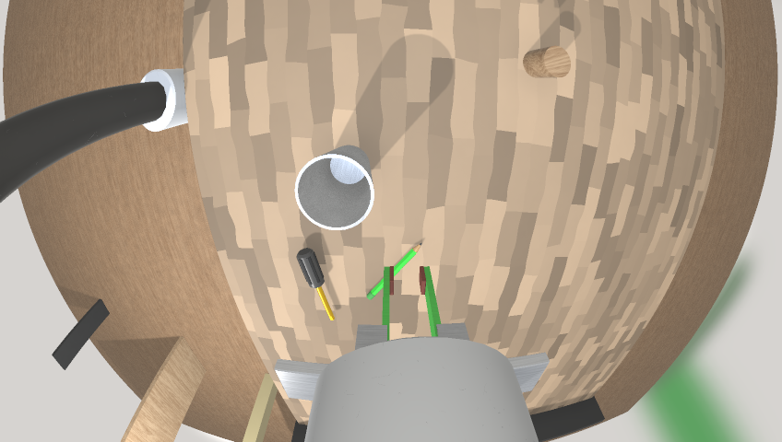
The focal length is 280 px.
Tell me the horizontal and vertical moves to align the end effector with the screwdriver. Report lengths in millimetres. Left by 117mm and down by 127mm
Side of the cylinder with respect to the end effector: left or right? Right
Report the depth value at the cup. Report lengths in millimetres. 323mm
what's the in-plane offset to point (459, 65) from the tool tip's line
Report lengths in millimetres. Right by 69mm and up by 144mm
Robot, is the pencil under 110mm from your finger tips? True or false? False
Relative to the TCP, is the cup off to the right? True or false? False
